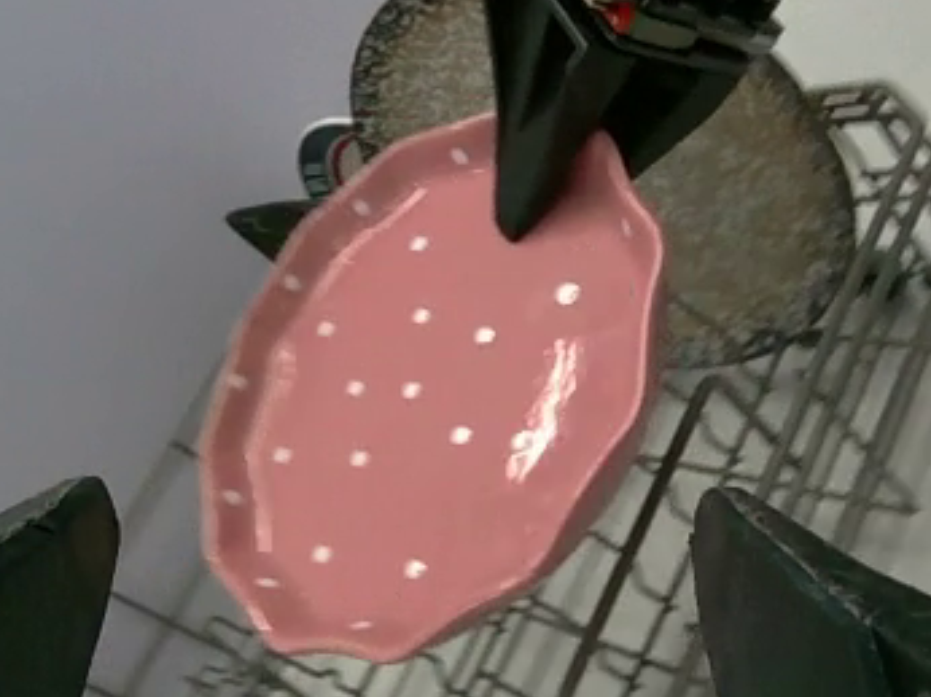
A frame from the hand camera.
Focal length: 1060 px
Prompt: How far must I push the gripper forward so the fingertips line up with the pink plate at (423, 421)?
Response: 0.135 m forward.

